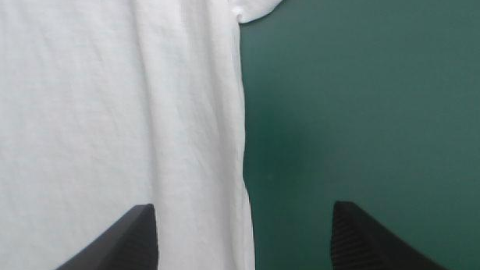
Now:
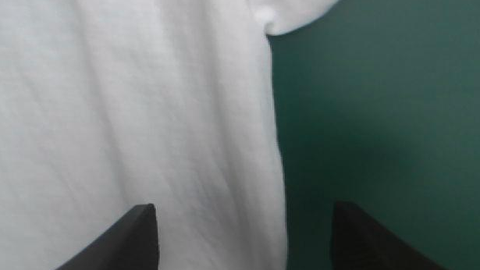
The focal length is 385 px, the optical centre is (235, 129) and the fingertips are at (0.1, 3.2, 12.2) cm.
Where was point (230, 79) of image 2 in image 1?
[217, 55]
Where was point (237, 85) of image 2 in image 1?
[221, 60]
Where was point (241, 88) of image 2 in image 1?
[223, 63]
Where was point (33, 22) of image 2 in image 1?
[104, 13]
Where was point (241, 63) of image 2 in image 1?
[223, 42]
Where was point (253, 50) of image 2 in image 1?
[230, 32]
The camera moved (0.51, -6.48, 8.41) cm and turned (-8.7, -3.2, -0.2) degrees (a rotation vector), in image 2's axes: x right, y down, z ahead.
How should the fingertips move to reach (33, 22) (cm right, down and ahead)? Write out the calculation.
Same point in image 1: (104, 13)
Lens distortion: small
With the camera's turn undone = (104, 13) rotated by (8.7, 3.2, 0.2) degrees = (121, -52)
Parallax in x = 121 - 33 = 88 px
Pixels from centre = 121 - 235 = -114 px
Depth = (focal length × move right - pixels from centre × move ahead) / parallax = (385 × 0.51 - (-114) × 8.41) / 88 = (196.35 - (-958.74)) / 88 = 1155.09 / 88 = 13.1 cm
Right of the camera = (x - centre x) × depth / focal length = (33 - 235) × 13.1 / 385 = -6.9 cm
Down from the camera = (y - centre y) × depth / focal length = (22 - 129) × 13.1 / 385 = -3.6 cm
Offset = (right, down, depth) - fingertips = (-6.9, -3.6, 13.1) - (0.1, 3.2, 12.2) = (-7.0, -6.8, 0.9) cm
Would closing now pinch that exact spot? no
